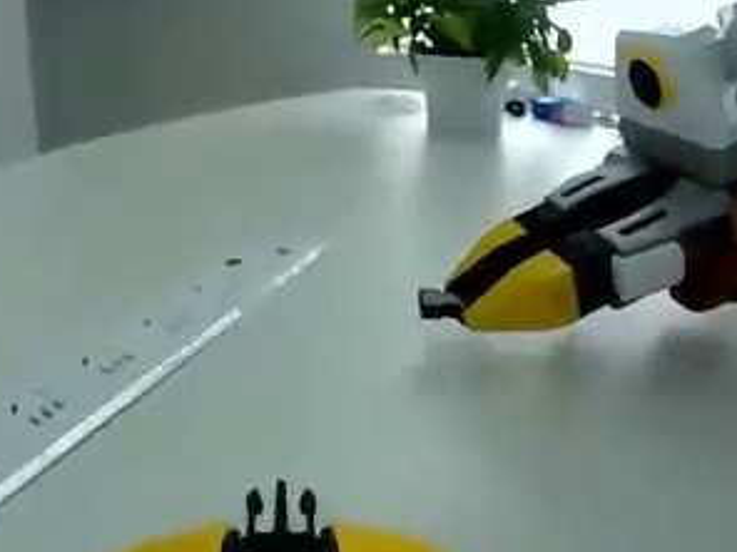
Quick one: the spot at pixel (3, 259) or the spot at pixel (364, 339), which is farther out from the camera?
the spot at pixel (3, 259)
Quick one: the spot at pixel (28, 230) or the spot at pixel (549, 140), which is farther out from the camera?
the spot at pixel (549, 140)
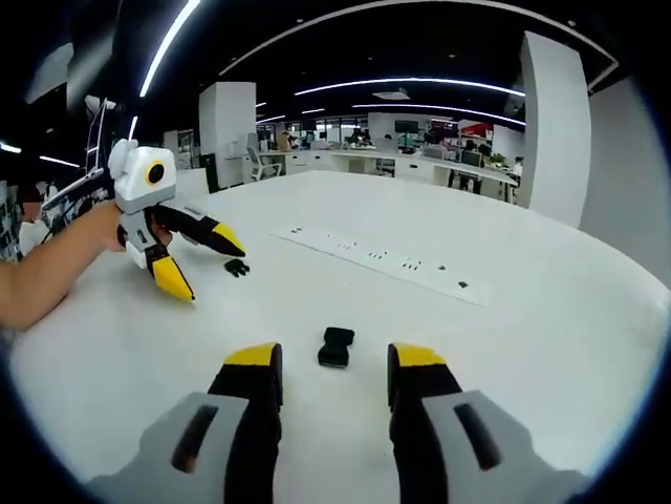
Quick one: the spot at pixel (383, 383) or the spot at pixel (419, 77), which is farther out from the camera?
the spot at pixel (419, 77)
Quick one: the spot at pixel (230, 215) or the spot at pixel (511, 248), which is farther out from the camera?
the spot at pixel (230, 215)
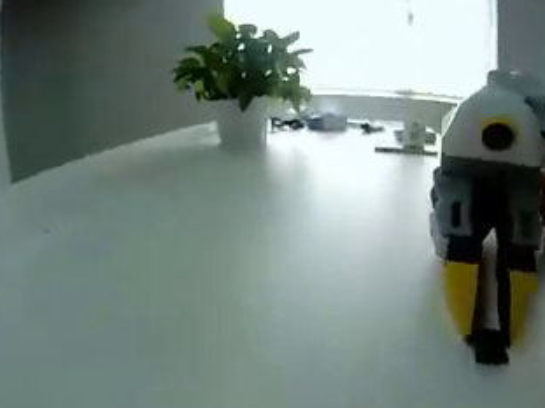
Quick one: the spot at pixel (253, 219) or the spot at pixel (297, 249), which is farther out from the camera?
the spot at pixel (253, 219)
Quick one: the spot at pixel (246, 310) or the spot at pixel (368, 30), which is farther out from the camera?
the spot at pixel (368, 30)
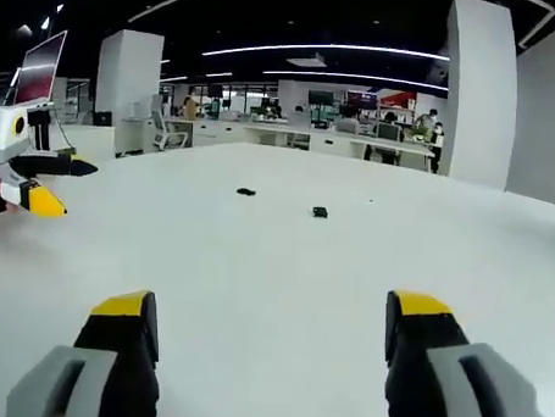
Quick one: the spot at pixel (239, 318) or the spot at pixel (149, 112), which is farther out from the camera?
the spot at pixel (149, 112)
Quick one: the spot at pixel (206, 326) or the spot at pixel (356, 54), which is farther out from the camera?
the spot at pixel (356, 54)
